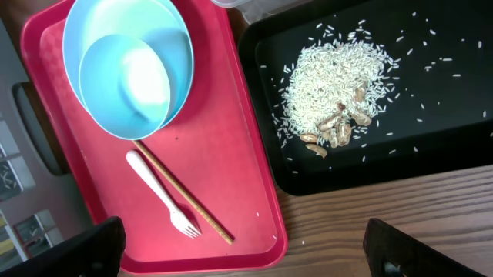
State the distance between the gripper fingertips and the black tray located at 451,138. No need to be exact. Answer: 0.27 metres
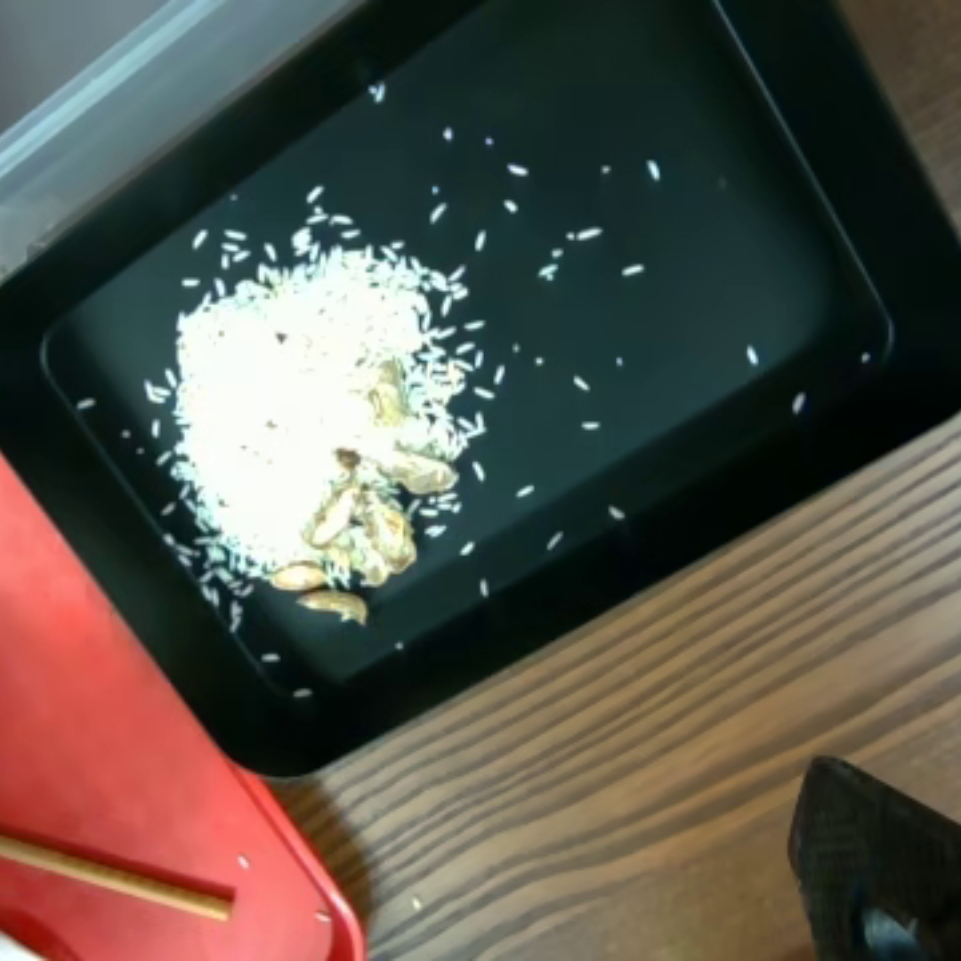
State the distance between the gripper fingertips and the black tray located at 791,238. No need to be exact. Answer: 0.25 metres
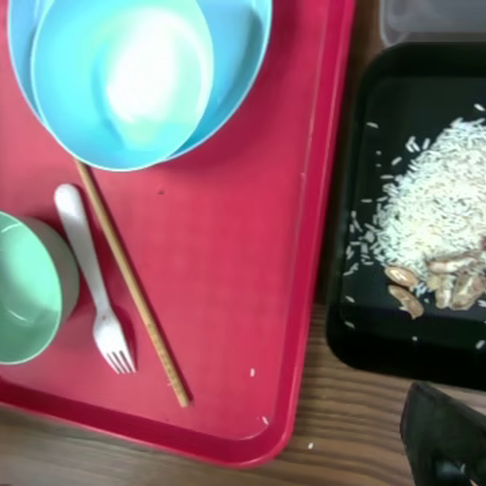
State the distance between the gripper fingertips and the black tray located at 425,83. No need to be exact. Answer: 0.25 metres
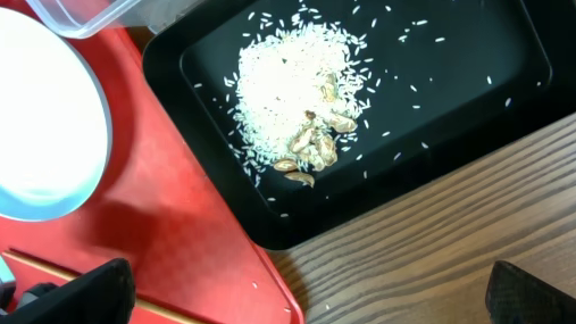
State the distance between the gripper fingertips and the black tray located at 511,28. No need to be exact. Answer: 0.25 metres
